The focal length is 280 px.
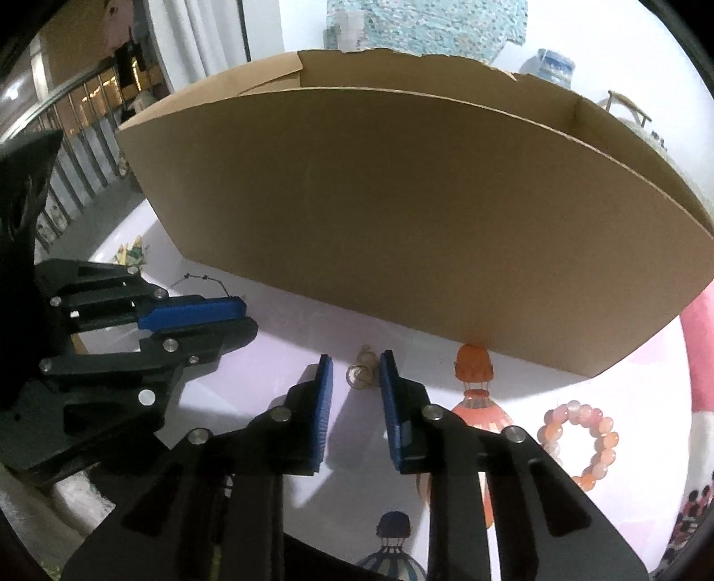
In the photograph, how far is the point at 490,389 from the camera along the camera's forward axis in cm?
11.9

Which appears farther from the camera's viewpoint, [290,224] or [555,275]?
[290,224]

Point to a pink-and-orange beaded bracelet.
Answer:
(580, 443)

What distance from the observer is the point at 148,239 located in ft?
0.656

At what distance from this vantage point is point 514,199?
6.1 centimetres

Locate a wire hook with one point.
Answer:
(360, 373)

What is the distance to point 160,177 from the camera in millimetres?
108

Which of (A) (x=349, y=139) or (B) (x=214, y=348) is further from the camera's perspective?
(B) (x=214, y=348)

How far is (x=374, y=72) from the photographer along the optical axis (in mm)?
204

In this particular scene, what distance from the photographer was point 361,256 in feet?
0.348

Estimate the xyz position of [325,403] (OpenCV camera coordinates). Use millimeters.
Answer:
(-10, 39, 95)

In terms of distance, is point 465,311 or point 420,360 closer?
point 465,311

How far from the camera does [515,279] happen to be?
0.084 metres

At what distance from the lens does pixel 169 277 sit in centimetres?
17.2

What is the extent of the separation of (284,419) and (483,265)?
0.267 feet

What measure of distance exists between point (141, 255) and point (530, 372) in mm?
302

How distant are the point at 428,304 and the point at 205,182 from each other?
0.112m

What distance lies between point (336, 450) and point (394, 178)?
0.110m

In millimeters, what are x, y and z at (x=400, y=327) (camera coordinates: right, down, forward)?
(25, 17, 142)
